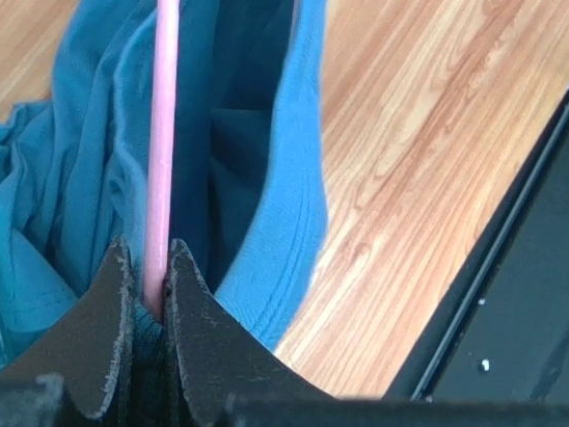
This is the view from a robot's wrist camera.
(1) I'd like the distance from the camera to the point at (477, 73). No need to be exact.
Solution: 49 cm
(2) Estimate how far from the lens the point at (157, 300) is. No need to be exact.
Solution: 11 cm
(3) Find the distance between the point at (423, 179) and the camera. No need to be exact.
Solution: 46 cm
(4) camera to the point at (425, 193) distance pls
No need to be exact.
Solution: 46 cm
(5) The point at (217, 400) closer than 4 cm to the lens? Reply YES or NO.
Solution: NO
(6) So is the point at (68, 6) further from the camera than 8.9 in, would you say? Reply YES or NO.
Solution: YES
